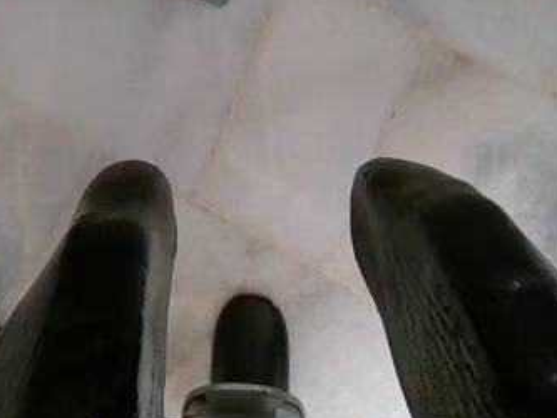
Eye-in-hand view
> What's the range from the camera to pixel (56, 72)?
About 66.9 cm.
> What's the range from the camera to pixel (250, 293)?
About 66.2 cm.
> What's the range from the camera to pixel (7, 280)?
About 66.0 cm.
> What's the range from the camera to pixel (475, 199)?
About 8.1 cm.
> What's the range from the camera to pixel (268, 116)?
About 67.1 cm.
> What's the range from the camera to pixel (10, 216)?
About 66.2 cm.
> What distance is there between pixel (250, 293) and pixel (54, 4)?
About 36.1 cm.
